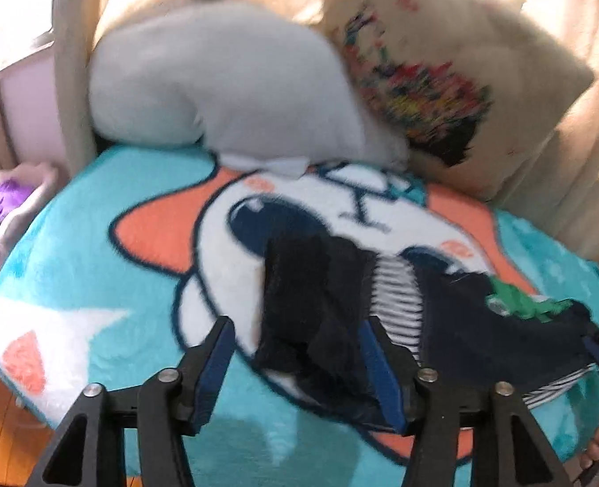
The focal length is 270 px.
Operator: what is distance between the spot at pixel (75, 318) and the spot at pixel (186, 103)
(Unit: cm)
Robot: It's about 23.9 centimetres.
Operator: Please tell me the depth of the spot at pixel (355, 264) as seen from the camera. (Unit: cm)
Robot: It's about 19.5 centimetres away.
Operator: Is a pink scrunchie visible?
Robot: No
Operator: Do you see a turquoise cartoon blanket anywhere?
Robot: Yes
